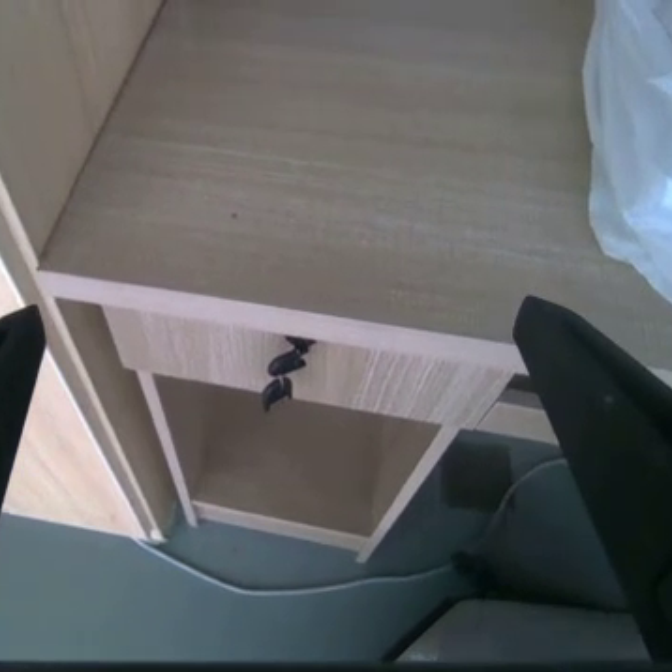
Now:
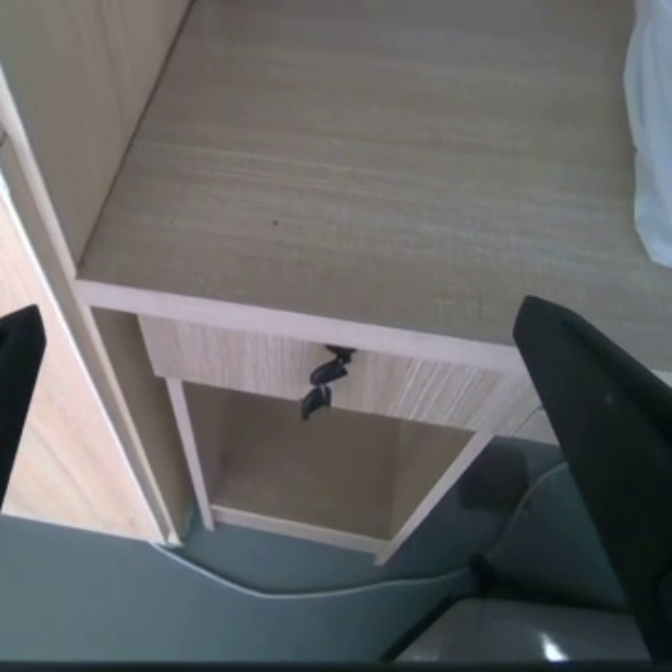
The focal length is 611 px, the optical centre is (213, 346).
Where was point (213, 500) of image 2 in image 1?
[194, 496]
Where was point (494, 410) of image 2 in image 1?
[455, 402]
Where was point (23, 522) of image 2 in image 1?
[8, 518]
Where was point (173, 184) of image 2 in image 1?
[137, 178]
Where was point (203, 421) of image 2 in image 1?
[179, 415]
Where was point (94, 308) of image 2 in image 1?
[59, 299]
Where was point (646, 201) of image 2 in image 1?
[600, 195]
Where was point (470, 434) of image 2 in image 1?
[437, 427]
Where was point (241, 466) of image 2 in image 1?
[221, 462]
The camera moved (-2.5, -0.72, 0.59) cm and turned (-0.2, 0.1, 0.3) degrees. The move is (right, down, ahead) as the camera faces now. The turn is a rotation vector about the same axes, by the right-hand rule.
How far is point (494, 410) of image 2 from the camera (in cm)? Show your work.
Same point in image 1: (455, 402)
Lens distortion: small
With the camera's turn undone = (455, 402) rotated by (0.2, -0.1, -0.3) degrees = (454, 399)
Disparity in x = 454 − 494 = -40 px
Pixels from centre = 454 − 213 = 241 px
Depth = (focal length × move right − pixels from centre × move ahead) / disparity = (611 × (-2.5) − 241 × 0.59) / (-40) = (-1527.5 − 142.19) / (-40) = -1669.69 / (-40) = 41.7 cm
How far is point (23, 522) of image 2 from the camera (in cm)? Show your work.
Same point in image 1: (8, 518)
Lens distortion: small
With the camera's turn undone = (8, 518) rotated by (0.2, -0.1, -0.3) degrees = (8, 517)
Disparity in x = 8 − 23 = -15 px
Pixels from centre = 8 − 213 = -205 px
Depth = (focal length × move right − pixels from centre × move ahead) / disparity = (611 × (-2.5) − (-205) × 0.59) / (-15) = (-1527.5 − (-120.95)) / (-15) = -1406.55 / (-15) = 93.8 cm
